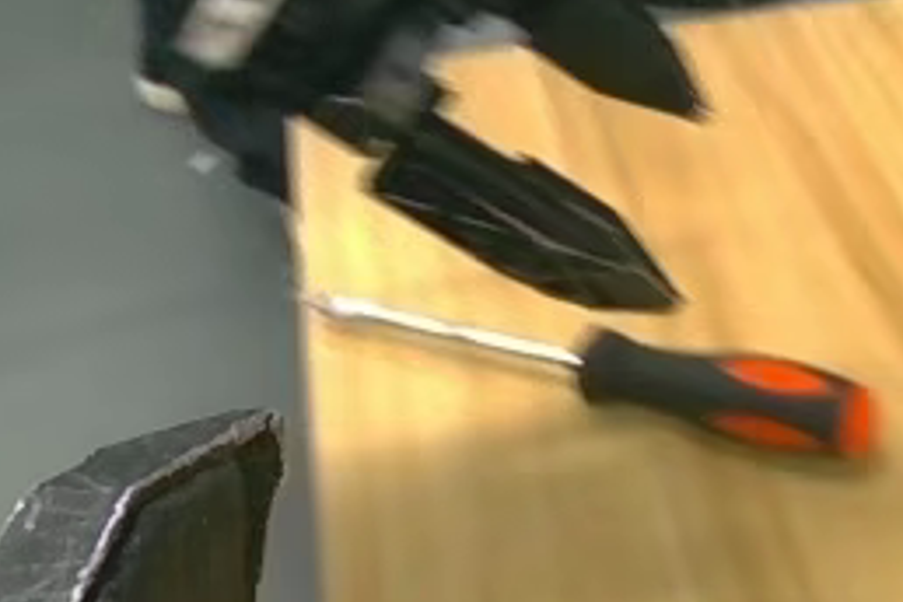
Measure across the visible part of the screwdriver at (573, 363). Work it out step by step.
Physical size: about 17.6 cm
Opposite edges: (321, 313), (877, 424)
Size in the image = sqrt((877 - 321)^2 + (424 - 313)^2) = 567 px
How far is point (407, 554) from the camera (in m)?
0.369
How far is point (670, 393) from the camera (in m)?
0.399
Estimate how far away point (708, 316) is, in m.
0.439
